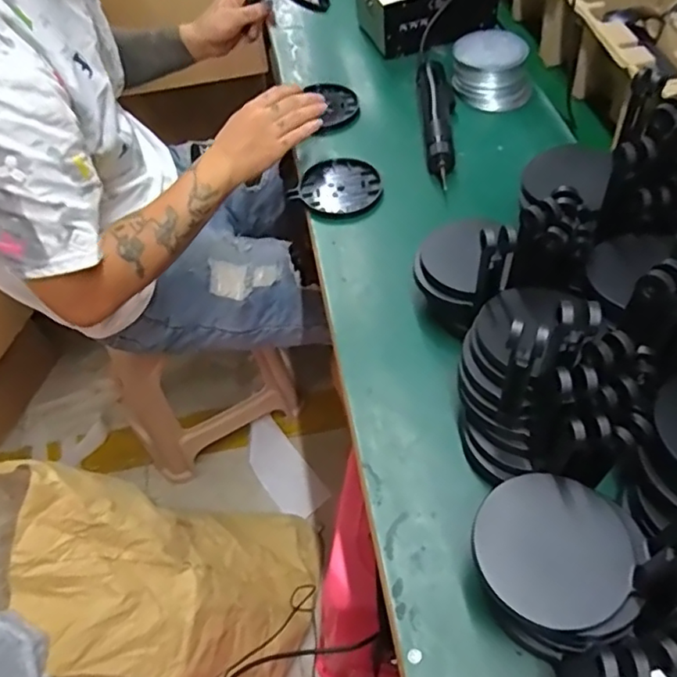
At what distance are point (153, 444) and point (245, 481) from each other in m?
0.213

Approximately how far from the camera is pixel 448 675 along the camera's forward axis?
401 mm

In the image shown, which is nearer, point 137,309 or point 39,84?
point 39,84

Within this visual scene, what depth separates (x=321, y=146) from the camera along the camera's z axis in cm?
76.0

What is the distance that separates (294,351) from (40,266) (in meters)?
0.785

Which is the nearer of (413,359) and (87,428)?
(413,359)

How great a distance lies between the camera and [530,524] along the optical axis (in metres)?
0.383

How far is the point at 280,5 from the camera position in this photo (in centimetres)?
88.8

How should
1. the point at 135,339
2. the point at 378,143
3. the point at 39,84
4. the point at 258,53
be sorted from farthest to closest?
the point at 258,53, the point at 135,339, the point at 378,143, the point at 39,84

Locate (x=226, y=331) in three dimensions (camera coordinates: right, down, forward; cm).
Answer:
(-16.9, -1.0, 86.4)

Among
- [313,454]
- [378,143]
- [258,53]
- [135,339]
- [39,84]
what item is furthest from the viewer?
[313,454]

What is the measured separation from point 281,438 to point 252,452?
0.242 feet

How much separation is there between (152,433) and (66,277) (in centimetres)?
60.9

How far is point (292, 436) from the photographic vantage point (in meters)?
1.315

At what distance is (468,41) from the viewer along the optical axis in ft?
2.536

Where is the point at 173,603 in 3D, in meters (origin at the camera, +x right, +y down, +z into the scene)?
(-0.227, 0.363, 0.788)

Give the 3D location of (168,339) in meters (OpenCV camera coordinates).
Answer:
(-0.255, 0.002, 0.862)

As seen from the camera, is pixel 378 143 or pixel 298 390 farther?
pixel 298 390

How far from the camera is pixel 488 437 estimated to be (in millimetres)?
469

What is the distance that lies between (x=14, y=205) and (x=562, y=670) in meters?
0.609

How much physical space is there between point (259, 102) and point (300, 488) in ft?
2.666

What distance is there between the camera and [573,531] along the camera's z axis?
0.374 metres

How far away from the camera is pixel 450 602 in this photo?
0.426 m
